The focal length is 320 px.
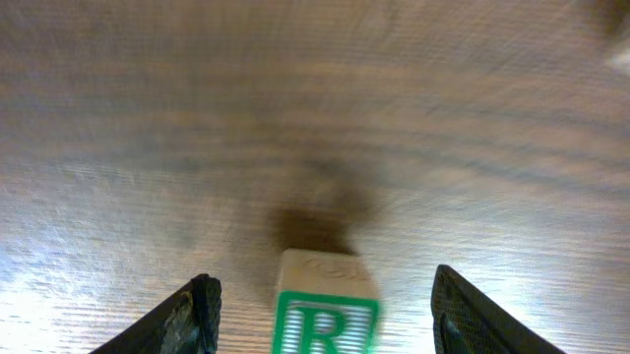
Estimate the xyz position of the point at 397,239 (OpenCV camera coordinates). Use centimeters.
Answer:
(3.0, 2.3, 11.8)

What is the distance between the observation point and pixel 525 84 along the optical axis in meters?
0.111

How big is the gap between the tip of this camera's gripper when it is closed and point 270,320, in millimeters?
37

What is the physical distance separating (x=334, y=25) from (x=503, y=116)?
0.221 feet

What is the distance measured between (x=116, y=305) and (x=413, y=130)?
4.98 inches

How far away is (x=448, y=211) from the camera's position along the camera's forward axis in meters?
0.117

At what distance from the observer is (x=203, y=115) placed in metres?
0.109

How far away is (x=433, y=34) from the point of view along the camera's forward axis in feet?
0.352

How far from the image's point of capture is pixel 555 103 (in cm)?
11.3

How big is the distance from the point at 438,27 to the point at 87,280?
154 mm

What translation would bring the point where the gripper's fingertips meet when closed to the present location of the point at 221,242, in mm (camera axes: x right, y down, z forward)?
(-33, -10, 21)

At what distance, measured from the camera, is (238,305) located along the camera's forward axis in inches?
4.72

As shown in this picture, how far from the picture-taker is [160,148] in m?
0.110

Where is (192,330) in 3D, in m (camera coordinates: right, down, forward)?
(-0.031, 0.038, 0.079)

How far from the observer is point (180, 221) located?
114 millimetres

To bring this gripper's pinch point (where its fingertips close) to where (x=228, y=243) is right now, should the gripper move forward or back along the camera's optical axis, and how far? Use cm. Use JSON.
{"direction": "forward", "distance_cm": 2.1}

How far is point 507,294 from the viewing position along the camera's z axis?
0.404 feet

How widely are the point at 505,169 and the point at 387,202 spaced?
45 millimetres

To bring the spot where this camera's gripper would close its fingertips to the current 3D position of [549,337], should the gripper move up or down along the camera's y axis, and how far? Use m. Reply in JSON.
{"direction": "down", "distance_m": 0.031}

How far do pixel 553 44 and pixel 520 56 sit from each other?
0.012 meters

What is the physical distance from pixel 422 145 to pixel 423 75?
2.4 cm

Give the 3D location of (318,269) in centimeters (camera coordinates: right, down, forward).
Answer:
(0.1, 2.9, 10.3)
